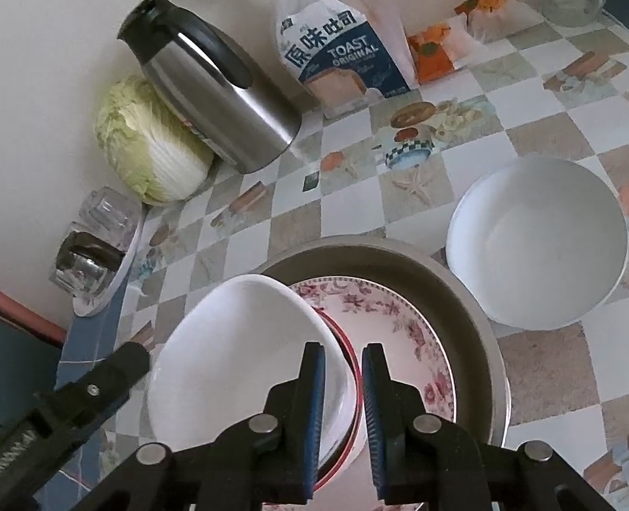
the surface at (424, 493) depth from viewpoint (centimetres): 6.2
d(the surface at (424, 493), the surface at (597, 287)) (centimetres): 17.0
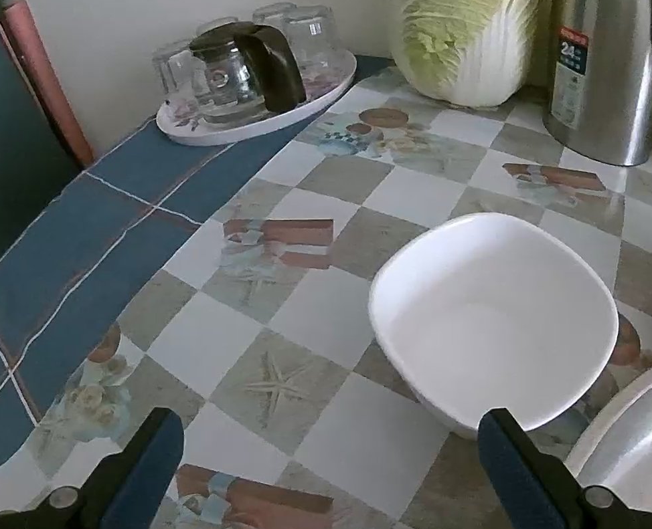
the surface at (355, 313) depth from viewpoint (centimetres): 26.1
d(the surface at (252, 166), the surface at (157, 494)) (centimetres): 35.0
